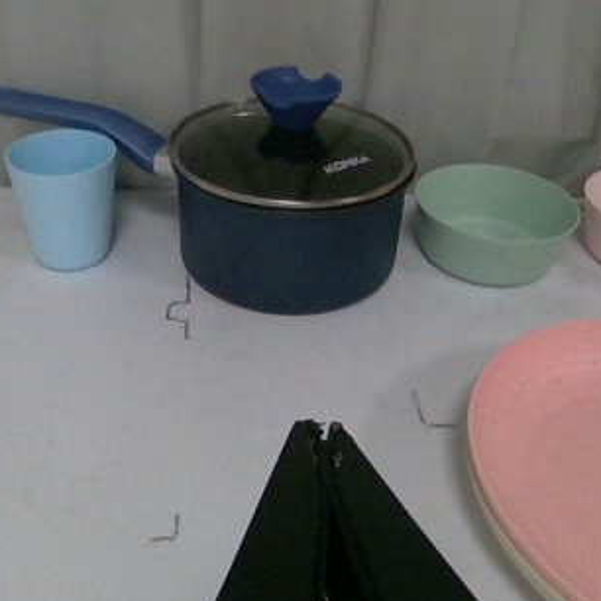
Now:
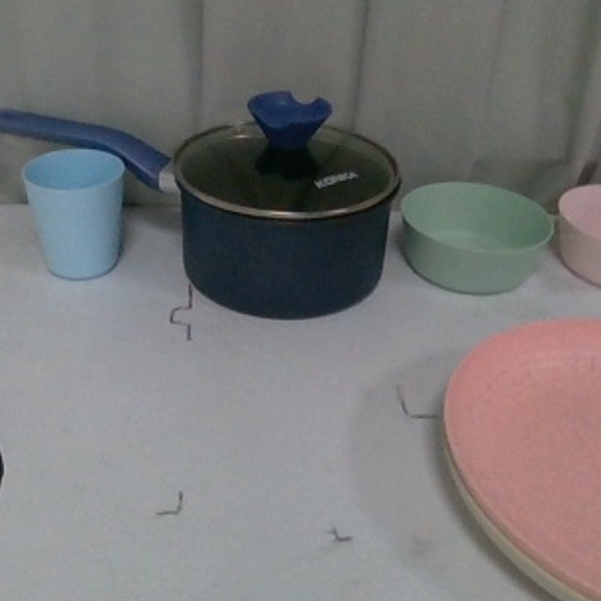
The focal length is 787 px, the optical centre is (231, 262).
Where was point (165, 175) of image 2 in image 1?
[161, 158]
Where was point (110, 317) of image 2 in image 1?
[102, 313]
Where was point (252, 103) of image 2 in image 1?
[255, 79]
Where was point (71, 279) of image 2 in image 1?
[60, 271]
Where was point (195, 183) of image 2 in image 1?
[193, 168]
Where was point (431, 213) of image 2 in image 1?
[447, 197]
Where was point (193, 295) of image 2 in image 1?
[191, 288]
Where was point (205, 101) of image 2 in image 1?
[204, 75]
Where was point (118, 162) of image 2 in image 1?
[110, 143]
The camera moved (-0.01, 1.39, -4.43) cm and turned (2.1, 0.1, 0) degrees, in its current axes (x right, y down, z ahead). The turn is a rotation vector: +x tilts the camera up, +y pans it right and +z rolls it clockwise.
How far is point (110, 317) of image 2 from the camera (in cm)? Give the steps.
Same point in image 1: (102, 313)
Lens distortion: small
With the camera's turn undone = (102, 313) rotated by (-2.1, -0.1, 0) degrees = (100, 342)
Disparity in y = 342 − 317 = 25 px
Pixels from centre = 342 − 262 = 80 px
Depth = (focal length × move down − pixels from centre × move ahead) / disparity = (787 × 1.39 − 80 × (-4.43)) / 25 = (1093.93 − (-354.4)) / 25 = 1448.33 / 25 = 57.9 cm
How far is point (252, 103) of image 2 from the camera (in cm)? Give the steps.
Same point in image 1: (255, 79)
Lens distortion: small
With the camera's turn undone = (255, 79) rotated by (-2.1, -0.1, 0) degrees = (253, 109)
Disparity in y = 109 − 103 = 6 px, too small to triangulate
Estimated depth ≈ 56.0 cm
